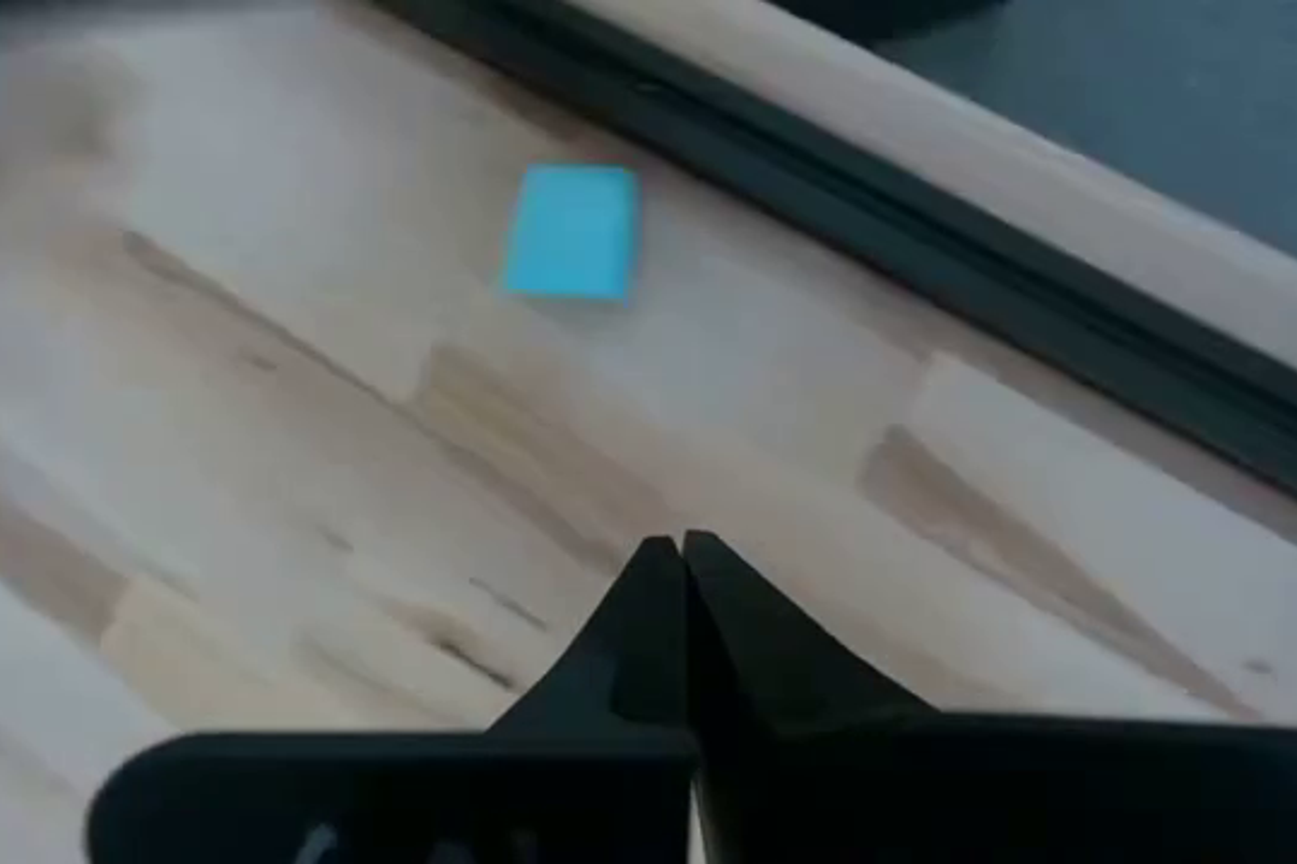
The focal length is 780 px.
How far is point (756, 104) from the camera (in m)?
0.179
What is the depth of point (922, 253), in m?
0.177
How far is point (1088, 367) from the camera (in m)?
0.172
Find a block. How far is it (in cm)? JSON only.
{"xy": [571, 234], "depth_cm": 19.5}
